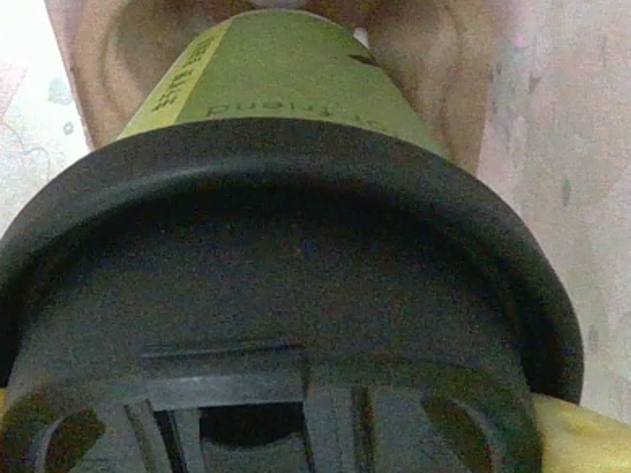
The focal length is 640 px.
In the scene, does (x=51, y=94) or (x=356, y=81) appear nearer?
(x=356, y=81)

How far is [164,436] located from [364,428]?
0.02m

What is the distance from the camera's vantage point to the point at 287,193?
74 mm

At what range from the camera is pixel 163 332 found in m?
0.07

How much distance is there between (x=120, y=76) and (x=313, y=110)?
3.76 inches

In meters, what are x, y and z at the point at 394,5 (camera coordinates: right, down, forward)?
(0.022, -0.064, 0.174)

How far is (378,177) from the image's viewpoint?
0.07 meters

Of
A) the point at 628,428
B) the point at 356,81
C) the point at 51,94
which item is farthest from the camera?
the point at 51,94

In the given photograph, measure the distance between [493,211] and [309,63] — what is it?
2.04 inches

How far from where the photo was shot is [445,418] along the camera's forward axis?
0.240 ft

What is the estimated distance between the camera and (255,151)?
0.227ft

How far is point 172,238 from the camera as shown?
0.236ft

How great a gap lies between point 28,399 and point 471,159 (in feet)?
0.47

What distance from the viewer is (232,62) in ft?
0.38

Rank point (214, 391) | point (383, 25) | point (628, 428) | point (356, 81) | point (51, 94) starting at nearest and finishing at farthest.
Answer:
point (214, 391)
point (628, 428)
point (356, 81)
point (51, 94)
point (383, 25)

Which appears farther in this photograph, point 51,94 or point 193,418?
point 51,94

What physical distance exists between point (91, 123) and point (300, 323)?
12.8cm

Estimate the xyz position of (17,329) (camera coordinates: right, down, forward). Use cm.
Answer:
(-4.1, 1.3, 8.4)

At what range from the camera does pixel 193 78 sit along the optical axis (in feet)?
0.36

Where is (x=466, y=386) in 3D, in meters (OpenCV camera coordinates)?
(0.015, 0.015, 0.067)

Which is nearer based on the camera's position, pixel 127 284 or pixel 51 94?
pixel 127 284

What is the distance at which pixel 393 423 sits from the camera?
7.4 cm
